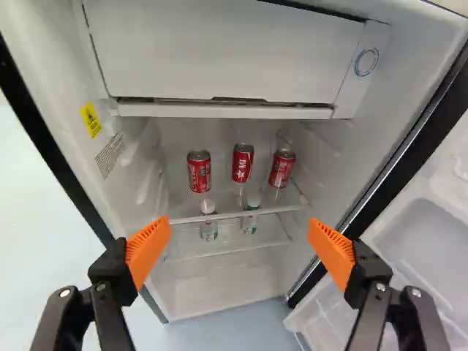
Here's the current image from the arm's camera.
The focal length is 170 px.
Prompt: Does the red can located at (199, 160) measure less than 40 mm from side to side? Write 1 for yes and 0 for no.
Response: 0

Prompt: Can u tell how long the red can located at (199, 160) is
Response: 111 mm

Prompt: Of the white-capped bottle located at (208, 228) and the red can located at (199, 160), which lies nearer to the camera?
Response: The red can

